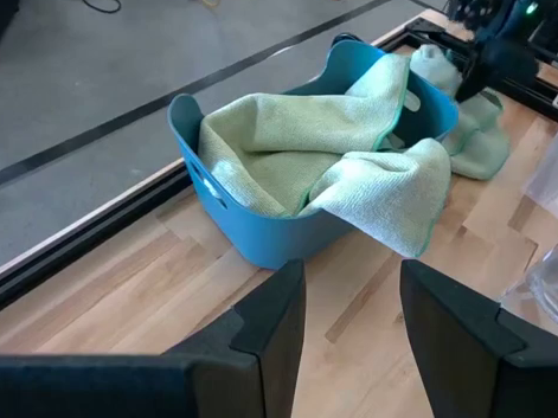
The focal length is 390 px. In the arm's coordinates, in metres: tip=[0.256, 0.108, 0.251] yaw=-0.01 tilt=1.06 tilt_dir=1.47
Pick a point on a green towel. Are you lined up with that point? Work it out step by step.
Green towel: at (288, 146)
Where the gripper would land if lowered straight down: below the image
Gap right in the image ≈ -0.016 m
Gap up in the image ≈ 0.283 m
Image right, in the arm's axes = (cos(yaw), sin(yaw)) = (cos(-0.01), sin(-0.01)) = (1.000, -0.010)
Image up, in the arm's axes = (-sin(yaw), cos(yaw)) = (0.010, 1.000)
Move = gap right × image right + gap up × image up = -0.016 × (1.000, -0.010) + 0.283 × (0.010, 1.000) = (-0.013, 0.283) m
Goal = tip + move = (0.256, 0.108) + (-0.013, 0.283) = (0.243, 0.391) m
Distance to move = √((-0.013)² + 0.283²) = 0.283 m
Lined up (within 0.02 m)? 0.283 ≥ 0.02, so no
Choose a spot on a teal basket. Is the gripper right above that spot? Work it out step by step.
Teal basket: at (273, 240)
Where the gripper would land if lowered straight down: below the image
Gap right in the image ≈ -0.022 m
Gap up in the image ≈ 0.137 m
Image right, in the arm's axes = (cos(yaw), sin(yaw)) = (cos(-0.01), sin(-0.01)) = (1.000, -0.010)
Image up, in the arm's axes = (-sin(yaw), cos(yaw)) = (0.010, 1.000)
Move = gap right × image right + gap up × image up = -0.022 × (1.000, -0.010) + 0.137 × (0.010, 1.000) = (-0.021, 0.137) m
Goal = tip + move = (0.256, 0.108) + (-0.021, 0.137) = (0.235, 0.245) m
Distance to move = √((-0.021)² + 0.137²) = 0.139 m
Lined up (within 0.02 m)? 0.139 ≥ 0.02, so no
